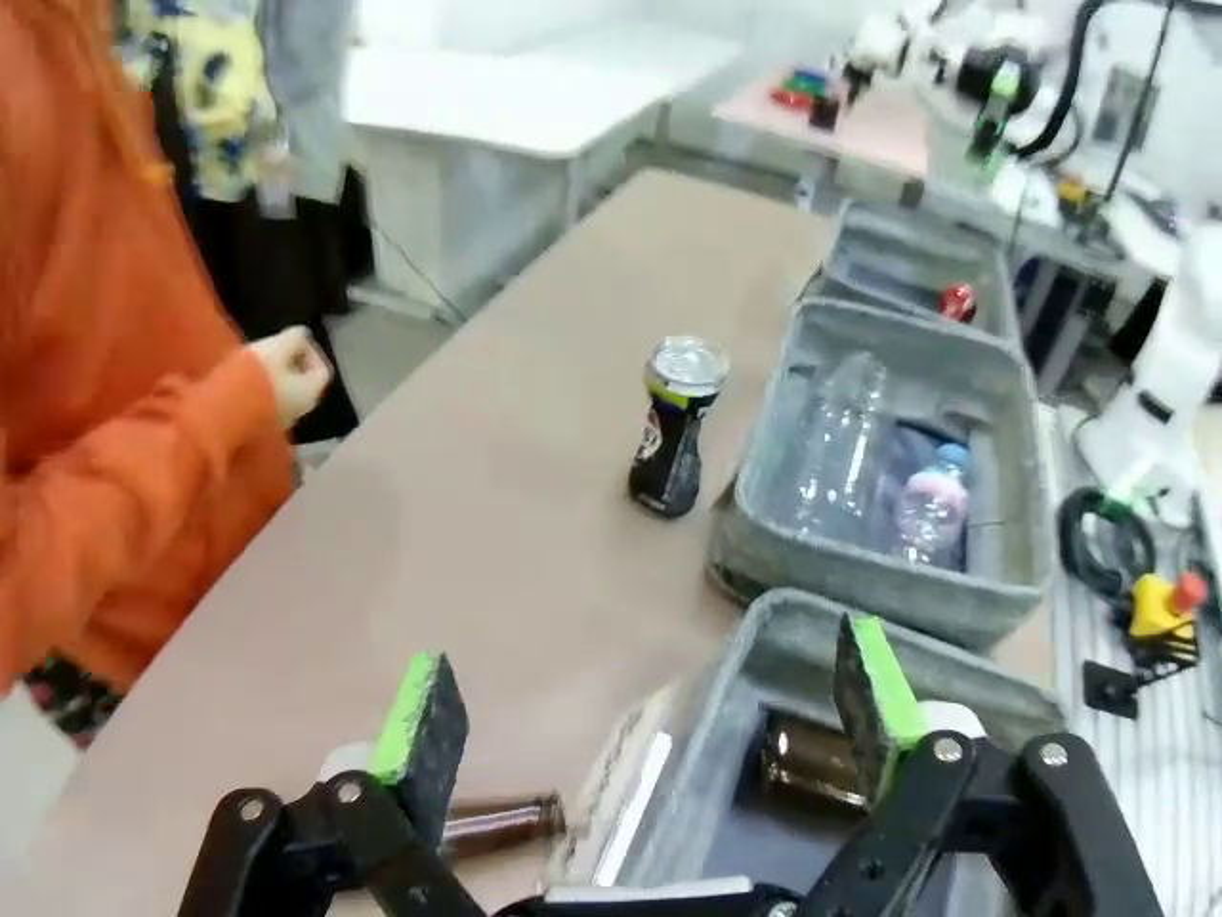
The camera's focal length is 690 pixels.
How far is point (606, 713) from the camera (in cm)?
40.8
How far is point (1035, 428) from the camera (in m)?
0.488
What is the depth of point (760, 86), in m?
1.961
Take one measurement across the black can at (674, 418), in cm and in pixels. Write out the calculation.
Actual size ≈ 13.1 cm
Endpoints: (653, 510), (693, 338)
Apparent size = sqrt((693 - 653)^2 + (510 - 338)^2) = 177 px
